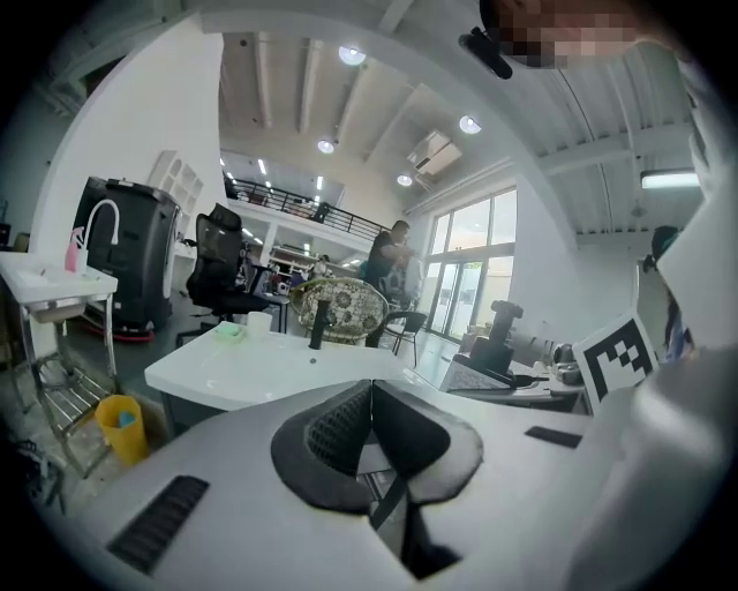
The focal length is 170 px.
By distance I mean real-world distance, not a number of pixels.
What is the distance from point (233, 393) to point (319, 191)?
636.8cm

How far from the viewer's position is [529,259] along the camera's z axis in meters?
2.64

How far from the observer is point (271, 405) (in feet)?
0.22

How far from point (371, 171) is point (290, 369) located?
6.63 m

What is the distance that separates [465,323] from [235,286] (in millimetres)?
4753

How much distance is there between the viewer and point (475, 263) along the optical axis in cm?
427.8

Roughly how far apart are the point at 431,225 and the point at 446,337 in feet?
12.76

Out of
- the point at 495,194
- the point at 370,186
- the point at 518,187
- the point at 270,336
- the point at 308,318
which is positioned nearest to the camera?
the point at 270,336

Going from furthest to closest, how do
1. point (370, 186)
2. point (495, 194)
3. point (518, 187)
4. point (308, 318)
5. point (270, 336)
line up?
point (370, 186)
point (495, 194)
point (518, 187)
point (308, 318)
point (270, 336)

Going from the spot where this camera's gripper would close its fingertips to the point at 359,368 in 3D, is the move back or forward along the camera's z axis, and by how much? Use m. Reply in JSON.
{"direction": "forward", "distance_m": 0.404}

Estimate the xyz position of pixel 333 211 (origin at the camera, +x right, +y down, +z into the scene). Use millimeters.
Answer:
(-1241, -2808, 5486)

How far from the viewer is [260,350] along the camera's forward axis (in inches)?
17.09

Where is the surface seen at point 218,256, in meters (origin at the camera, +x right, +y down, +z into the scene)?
(-1.208, -0.302, 1.108)

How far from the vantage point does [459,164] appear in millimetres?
4026

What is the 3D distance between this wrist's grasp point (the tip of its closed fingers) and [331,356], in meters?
0.50

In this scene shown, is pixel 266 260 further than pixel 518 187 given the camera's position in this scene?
Yes

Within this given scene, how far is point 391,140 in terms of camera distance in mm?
4115

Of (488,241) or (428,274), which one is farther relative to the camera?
(428,274)

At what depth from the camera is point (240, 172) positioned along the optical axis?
4172mm

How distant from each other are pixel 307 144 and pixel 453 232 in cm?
546.9

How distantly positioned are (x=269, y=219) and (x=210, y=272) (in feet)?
15.54

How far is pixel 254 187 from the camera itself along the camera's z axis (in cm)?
449.4

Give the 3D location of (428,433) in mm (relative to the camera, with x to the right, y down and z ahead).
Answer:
(25, 60, 61)

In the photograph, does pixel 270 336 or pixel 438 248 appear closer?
pixel 270 336

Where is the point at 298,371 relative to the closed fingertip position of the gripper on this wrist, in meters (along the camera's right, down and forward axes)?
(-0.191, 0.140, 0.290)

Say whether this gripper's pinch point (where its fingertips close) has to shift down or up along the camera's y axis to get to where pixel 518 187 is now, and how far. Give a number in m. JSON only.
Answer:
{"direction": "up", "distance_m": 2.586}

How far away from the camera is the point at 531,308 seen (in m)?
2.46
